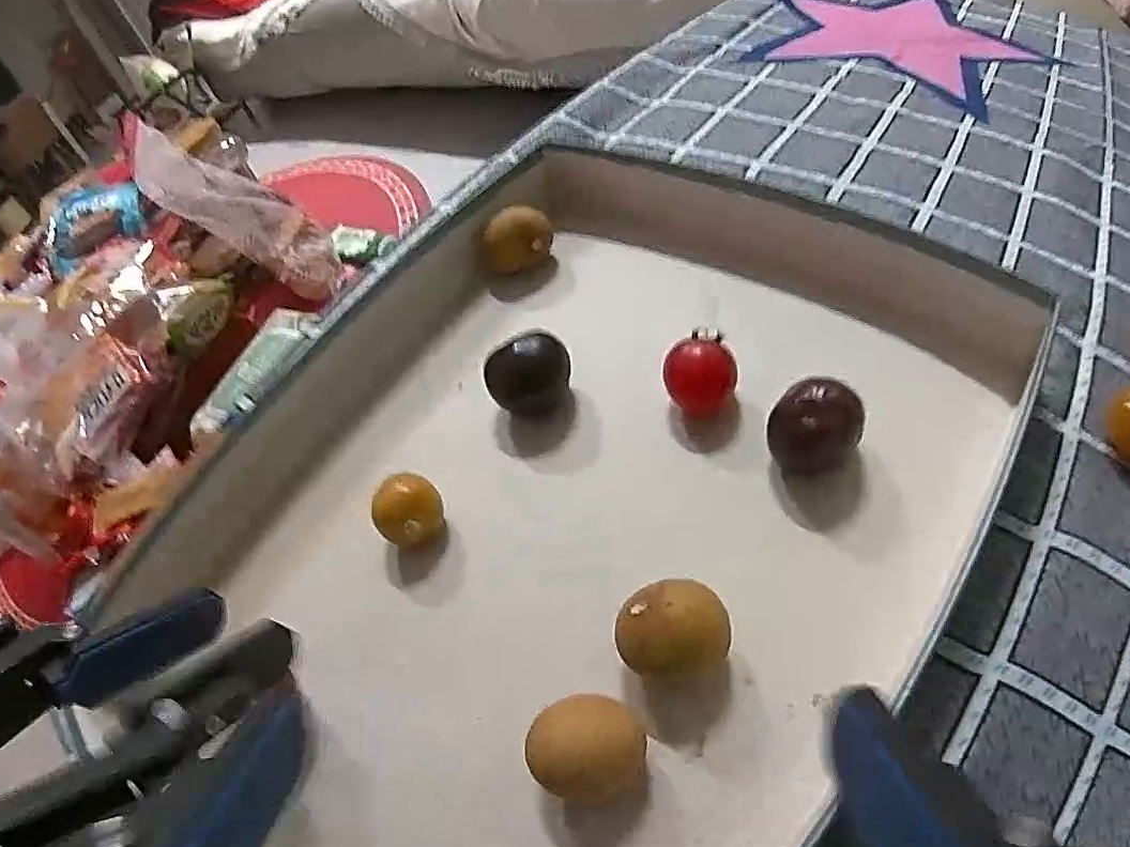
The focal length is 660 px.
The span of the red cherry tomato located at (698, 369) from edge to edge is 2.2 cm.
